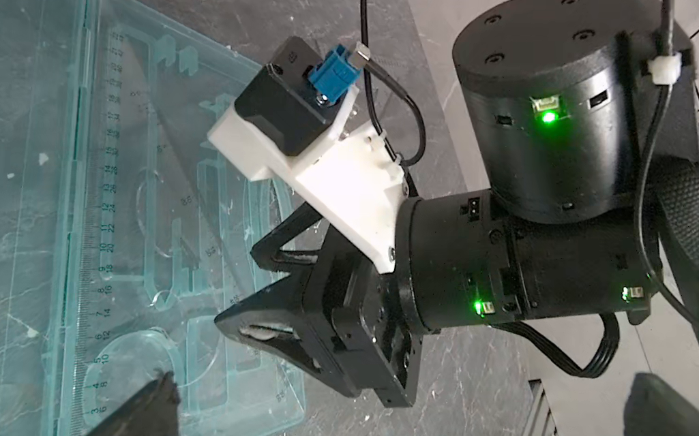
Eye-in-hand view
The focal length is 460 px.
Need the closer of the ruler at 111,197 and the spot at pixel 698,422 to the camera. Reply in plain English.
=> Pretty sure it's the spot at pixel 698,422.
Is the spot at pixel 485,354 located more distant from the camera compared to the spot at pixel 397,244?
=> yep
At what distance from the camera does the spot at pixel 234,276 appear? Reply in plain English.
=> Around 324 millimetres.
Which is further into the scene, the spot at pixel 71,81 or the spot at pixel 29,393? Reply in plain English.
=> Looks like the spot at pixel 71,81.
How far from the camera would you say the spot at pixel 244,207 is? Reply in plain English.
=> 344 millimetres.
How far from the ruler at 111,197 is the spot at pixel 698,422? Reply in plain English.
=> approx 273 millimetres
